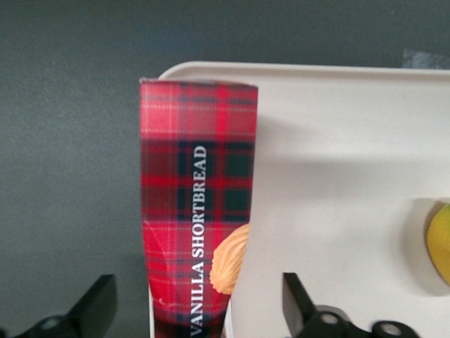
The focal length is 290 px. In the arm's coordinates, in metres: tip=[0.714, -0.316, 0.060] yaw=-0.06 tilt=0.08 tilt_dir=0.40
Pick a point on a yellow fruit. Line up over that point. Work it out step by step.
Yellow fruit: at (442, 232)
Where the gripper would land: (197, 276)
Gap right in the picture ≈ 0.176 m
Gap up in the picture ≈ 0.009 m
Picture right, in the arm's axes = (cos(yaw), sin(yaw)) = (cos(-0.06), sin(-0.06)) = (0.998, -0.060)
Picture up, in the arm's axes = (-sin(yaw), cos(yaw)) = (0.060, 0.998)
Move = gap right · picture right + gap up · picture up = 0.176 · (0.998, -0.060) + 0.009 · (0.060, 0.998) = (0.176, -0.002) m
Goal = tip + move = (0.714, -0.316) + (0.176, -0.002) = (0.890, -0.318) m
Length of the move = √(0.176² + (-0.002)²) = 0.176 m
Lined up before the move (within 0.02 m)? 0.176 ≥ 0.02, so no
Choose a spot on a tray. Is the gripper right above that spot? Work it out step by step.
Tray: at (355, 158)
Where the gripper would land: (197, 276)
Gap right in the picture ≈ 0.118 m
Gap up in the picture ≈ 0.062 m
Picture right, in the arm's axes = (cos(yaw), sin(yaw)) = (cos(-0.06), sin(-0.06)) = (0.998, -0.060)
Picture up, in the arm's axes = (-sin(yaw), cos(yaw)) = (0.060, 0.998)
Move = gap right · picture right + gap up · picture up = 0.118 · (0.998, -0.060) + 0.062 · (0.060, 0.998) = (0.121, 0.055) m
Goal = tip + move = (0.714, -0.316) + (0.121, 0.055) = (0.835, -0.261) m
Length of the move = √(0.121² + 0.055²) = 0.133 m
Lined up (within 0.02 m)? 0.133 ≥ 0.02, so no
